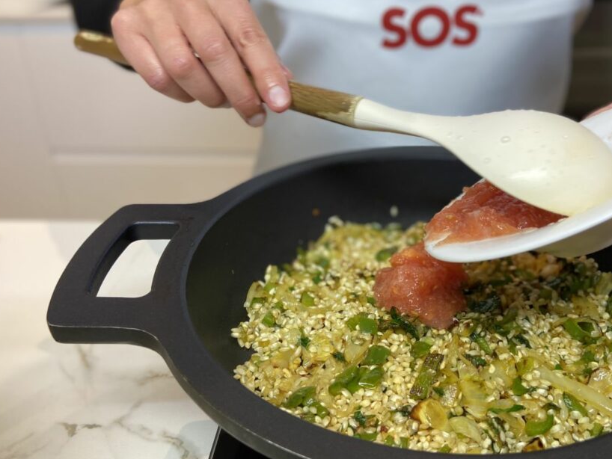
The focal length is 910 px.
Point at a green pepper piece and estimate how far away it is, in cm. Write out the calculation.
Location: (426, 376)
Endpoints: (415, 398), (438, 353)
Size in the image = √((438 - 415)² + (398 - 353)²) = 51 px
Actual size ≈ 2.6 cm
Distance from the camera = focal length · actual size / size in the image = 910 · 2.6 / 51 = 46.4 cm
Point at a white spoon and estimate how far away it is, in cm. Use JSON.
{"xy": [476, 142], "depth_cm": 47.1}
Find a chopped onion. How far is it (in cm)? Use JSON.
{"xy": [585, 394], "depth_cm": 46.2}
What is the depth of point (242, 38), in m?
0.507
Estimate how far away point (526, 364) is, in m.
0.480
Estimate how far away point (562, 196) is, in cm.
44.8
